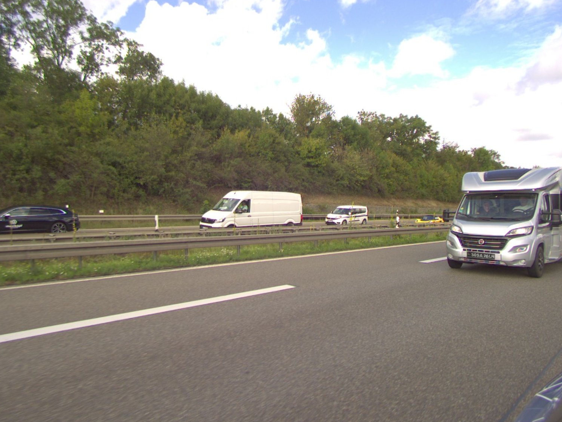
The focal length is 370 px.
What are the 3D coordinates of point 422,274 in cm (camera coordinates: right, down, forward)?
(335, 144, 916)

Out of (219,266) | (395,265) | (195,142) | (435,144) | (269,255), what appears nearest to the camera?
(219,266)

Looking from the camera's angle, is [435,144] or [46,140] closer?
[46,140]

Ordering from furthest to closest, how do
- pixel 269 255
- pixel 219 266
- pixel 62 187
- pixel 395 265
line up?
pixel 62 187 → pixel 269 255 → pixel 395 265 → pixel 219 266

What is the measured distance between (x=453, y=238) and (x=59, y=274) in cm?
991

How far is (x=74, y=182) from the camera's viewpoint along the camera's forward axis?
23818 mm

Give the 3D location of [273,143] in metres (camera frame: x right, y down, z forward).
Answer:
(-0.82, -7.11, 40.74)

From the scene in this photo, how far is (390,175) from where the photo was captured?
58.7m

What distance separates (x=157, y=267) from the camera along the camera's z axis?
9.31 meters

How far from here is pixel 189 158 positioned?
32.2 m

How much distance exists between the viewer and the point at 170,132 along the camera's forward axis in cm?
3213

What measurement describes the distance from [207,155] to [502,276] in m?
27.8

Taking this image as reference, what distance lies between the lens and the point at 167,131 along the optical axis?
30250 mm

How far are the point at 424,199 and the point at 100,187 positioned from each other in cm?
5402

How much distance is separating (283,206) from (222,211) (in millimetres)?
4054

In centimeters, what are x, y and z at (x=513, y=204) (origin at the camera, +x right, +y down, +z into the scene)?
(762, -20, 1291)

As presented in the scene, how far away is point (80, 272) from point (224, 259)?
403cm

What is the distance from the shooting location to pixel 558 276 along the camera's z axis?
30.2 ft

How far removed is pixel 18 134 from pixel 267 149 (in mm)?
22910

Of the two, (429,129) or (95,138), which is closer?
(95,138)

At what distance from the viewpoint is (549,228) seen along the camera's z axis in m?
9.90

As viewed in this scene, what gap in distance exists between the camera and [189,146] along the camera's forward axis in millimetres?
32181

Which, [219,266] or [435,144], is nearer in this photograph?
[219,266]
